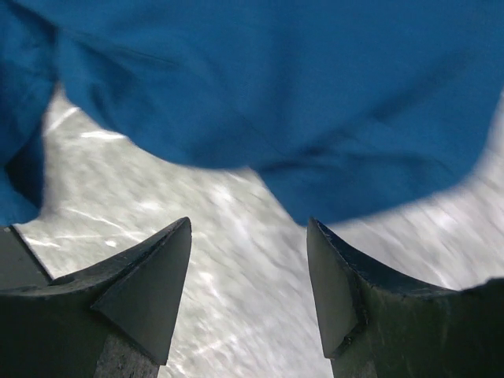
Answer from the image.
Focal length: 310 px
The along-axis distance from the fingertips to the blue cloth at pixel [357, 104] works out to 2.6in.
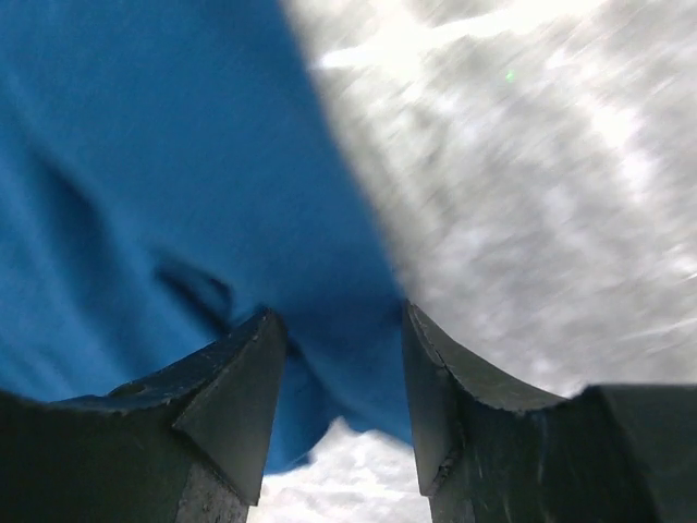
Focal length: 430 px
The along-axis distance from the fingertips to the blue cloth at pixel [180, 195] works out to 1.3in.
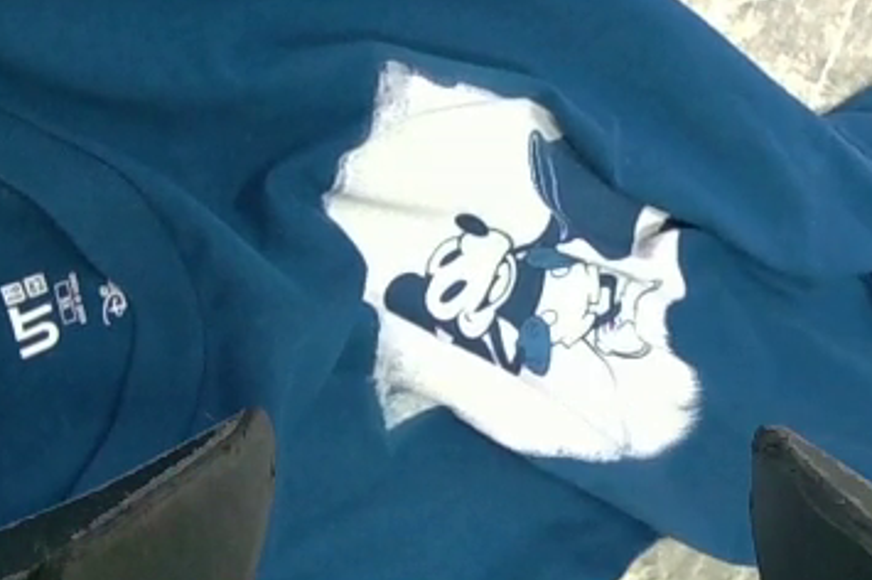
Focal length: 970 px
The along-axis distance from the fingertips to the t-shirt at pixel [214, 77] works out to 5.8in.
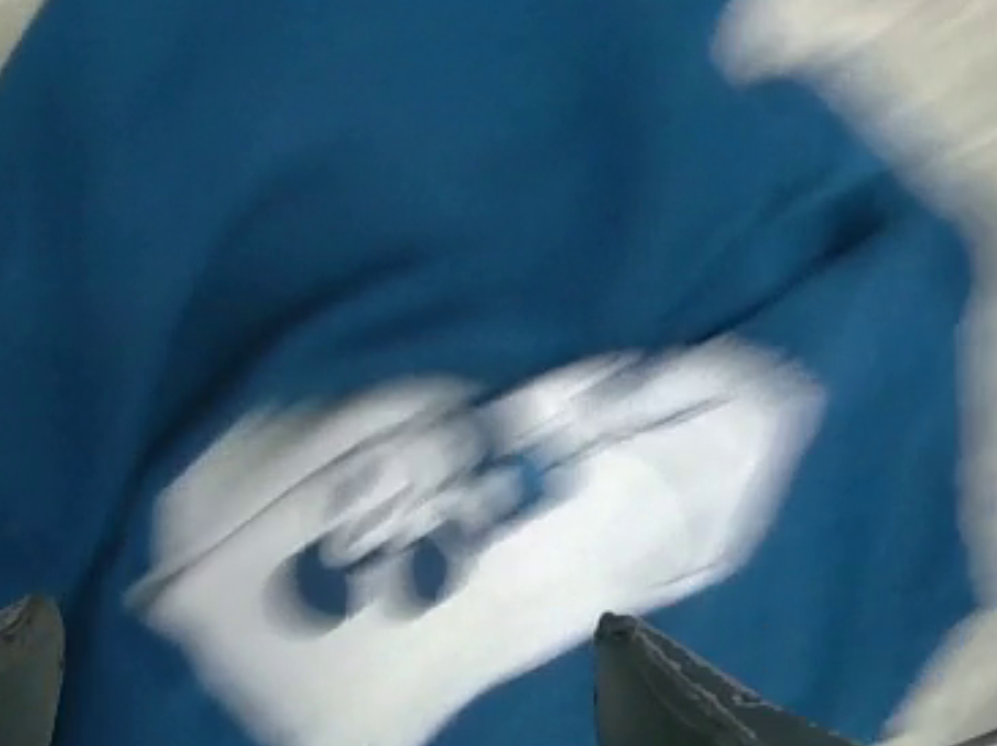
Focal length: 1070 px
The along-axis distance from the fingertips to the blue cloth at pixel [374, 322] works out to 5.6in.
